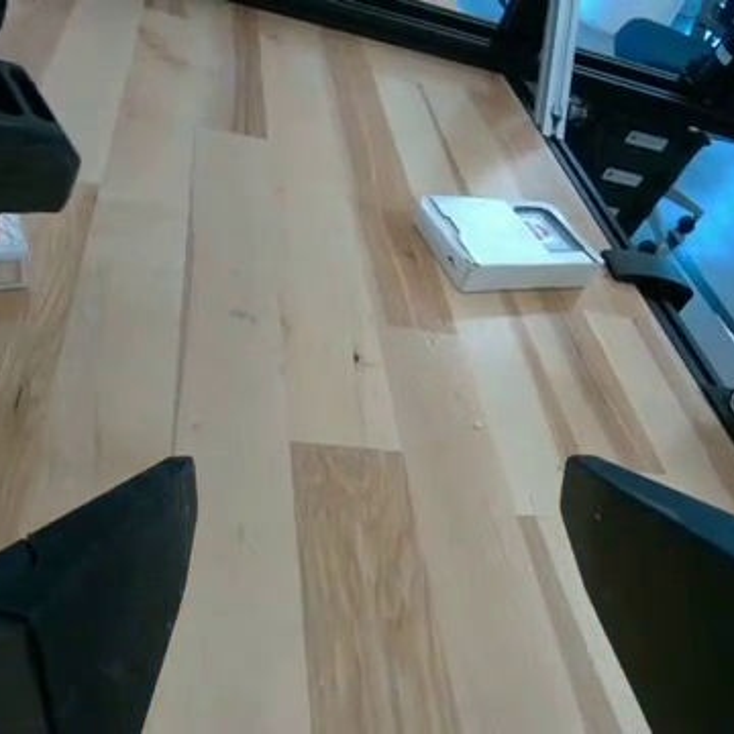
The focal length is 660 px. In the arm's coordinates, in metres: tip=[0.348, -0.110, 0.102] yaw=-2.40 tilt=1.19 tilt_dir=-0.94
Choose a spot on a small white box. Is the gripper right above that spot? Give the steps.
Small white box: pixel (510, 245)
Spot straight below the gripper: (260, 725)
Offset right in the image ~ 0.111 m
Offset up in the image ~ 0.243 m
Image right, in the arm's axes = (cos(yaw), sin(yaw)) = (cos(-2.40), sin(-2.40)) = (-0.737, -0.675)
Image up, in the arm's axes = (-sin(yaw), cos(yaw)) = (0.675, -0.737)
Move = offset right * image right + offset up * image up = 0.111 * (-0.737, -0.675) + 0.243 * (0.675, -0.737) = (0.082, -0.254) m
Target = tip + move = (0.348, -0.110) + (0.082, -0.254) = (0.430, -0.364) m
Distance to move = sqrt(0.082**2 + (-0.254)**2) = 0.267 m
Lined up (within 0.02 m)? 0.267 >= 0.02, so no
